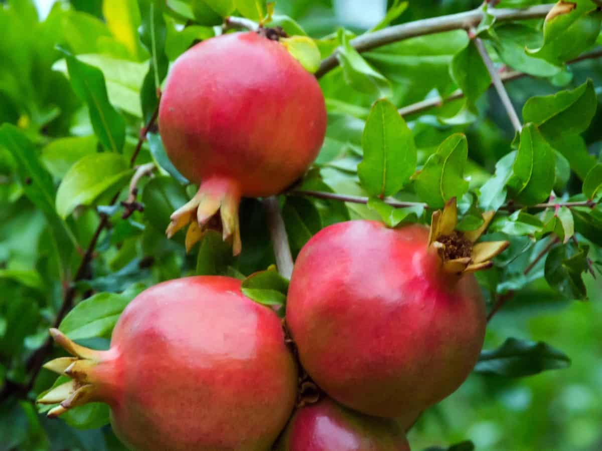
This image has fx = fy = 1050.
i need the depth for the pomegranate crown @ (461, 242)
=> 45 centimeters
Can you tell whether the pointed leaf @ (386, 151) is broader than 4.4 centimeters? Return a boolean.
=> false
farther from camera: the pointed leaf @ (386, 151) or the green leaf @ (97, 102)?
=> the green leaf
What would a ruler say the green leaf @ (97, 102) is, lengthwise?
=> 6 centimeters
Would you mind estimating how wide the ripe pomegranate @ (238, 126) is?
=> 8 centimeters
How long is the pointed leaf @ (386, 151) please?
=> 4 centimeters
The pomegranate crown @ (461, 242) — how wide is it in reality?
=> 3 centimeters
